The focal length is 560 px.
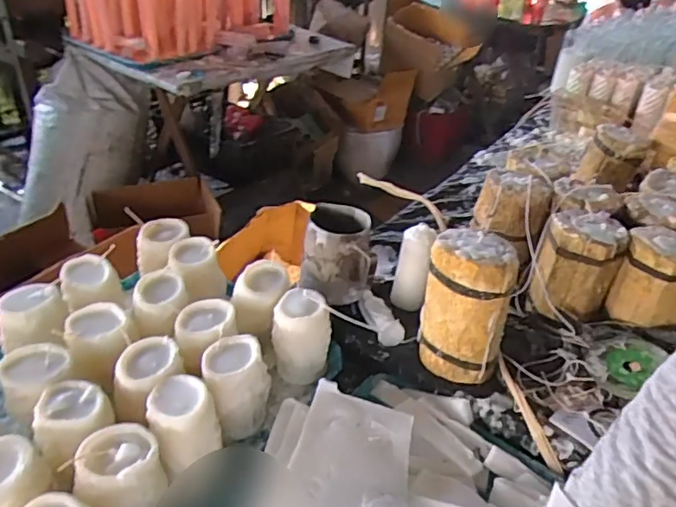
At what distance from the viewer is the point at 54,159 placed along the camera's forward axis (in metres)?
1.751

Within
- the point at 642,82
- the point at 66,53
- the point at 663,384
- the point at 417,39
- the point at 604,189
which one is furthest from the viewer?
the point at 417,39

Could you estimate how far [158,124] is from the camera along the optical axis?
1.948 meters

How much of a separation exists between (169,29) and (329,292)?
1.268 meters

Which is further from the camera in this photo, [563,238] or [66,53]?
[66,53]

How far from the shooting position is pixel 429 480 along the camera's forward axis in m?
0.572

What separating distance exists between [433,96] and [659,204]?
192.4 centimetres

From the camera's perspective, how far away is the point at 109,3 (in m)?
1.559

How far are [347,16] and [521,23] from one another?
2.592 feet

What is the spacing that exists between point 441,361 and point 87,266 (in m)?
0.436

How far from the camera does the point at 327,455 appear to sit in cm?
54.5

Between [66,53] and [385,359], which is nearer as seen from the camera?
[385,359]

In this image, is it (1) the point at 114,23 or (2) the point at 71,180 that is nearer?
(1) the point at 114,23

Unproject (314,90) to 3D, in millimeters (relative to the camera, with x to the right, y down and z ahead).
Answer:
(-95, -652, 2259)

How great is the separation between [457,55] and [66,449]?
231.8 centimetres

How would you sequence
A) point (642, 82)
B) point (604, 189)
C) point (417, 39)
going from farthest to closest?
point (417, 39), point (642, 82), point (604, 189)

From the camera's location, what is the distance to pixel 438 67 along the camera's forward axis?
2435mm

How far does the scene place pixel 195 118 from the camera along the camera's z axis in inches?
77.52

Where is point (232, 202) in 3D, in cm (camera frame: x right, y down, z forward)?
(-37.5, -18.4, 201.6)

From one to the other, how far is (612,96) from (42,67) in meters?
1.627

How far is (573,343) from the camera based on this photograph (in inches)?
27.12

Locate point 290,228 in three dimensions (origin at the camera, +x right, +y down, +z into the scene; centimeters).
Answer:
(-11.3, -5.9, 135.4)

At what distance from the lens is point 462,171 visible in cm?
110.9
